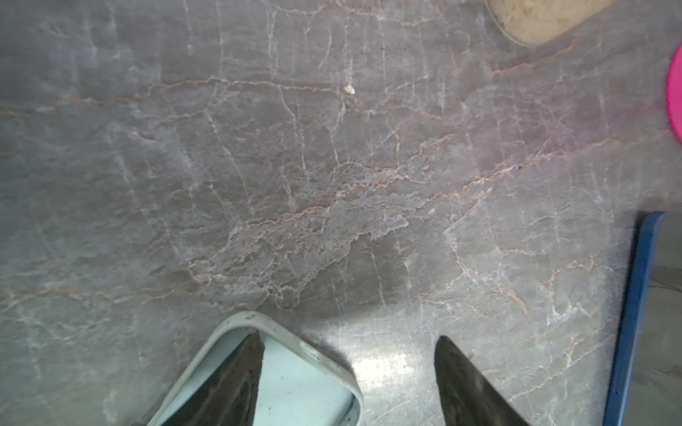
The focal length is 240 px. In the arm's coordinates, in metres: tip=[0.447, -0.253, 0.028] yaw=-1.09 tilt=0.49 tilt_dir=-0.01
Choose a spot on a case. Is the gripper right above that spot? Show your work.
Case: pixel (302, 383)
Spot straight below the gripper: (337, 324)
Error right in the image ~ -0.016 m
Error up in the image ~ -0.024 m
Image right, in the arm's axes = (cos(yaw), sin(yaw)) = (cos(-1.09), sin(-1.09)) = (0.462, -0.887)
Image up, in the arm's axes = (-sin(yaw), cos(yaw)) = (0.887, 0.462)
Move = error right * image right + error up * image up = -0.016 * (0.462, -0.887) + (-0.024) * (0.887, 0.462) = (-0.029, 0.003) m
New position = tip + move = (0.447, -0.253) + (-0.029, 0.003) = (0.418, -0.250) m
Length of the move = sqrt((-0.029)**2 + 0.003**2) = 0.029 m
Lined up (within 0.02 m)? 0.029 >= 0.02, so no
